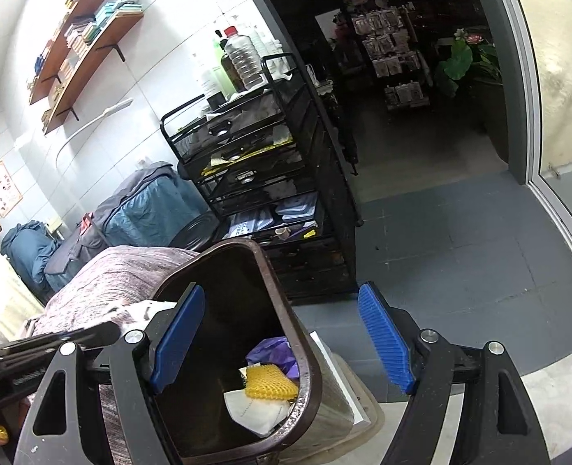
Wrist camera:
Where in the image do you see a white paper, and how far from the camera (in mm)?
(255, 410), 344 mm
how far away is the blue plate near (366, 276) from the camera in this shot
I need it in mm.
not in the image
